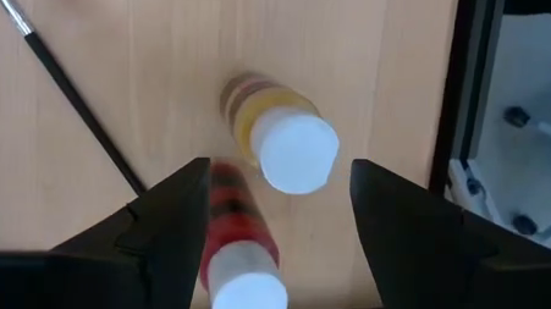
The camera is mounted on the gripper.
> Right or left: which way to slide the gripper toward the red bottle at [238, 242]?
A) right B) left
B
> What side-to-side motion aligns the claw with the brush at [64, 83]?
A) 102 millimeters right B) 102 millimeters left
B
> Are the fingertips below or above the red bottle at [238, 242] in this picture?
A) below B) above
B
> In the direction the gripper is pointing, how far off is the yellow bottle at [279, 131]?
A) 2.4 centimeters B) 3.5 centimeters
A
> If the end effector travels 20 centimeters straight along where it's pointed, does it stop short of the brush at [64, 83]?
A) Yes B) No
B
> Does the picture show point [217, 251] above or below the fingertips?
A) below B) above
A
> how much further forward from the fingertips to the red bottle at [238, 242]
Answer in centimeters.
2.9 centimeters.
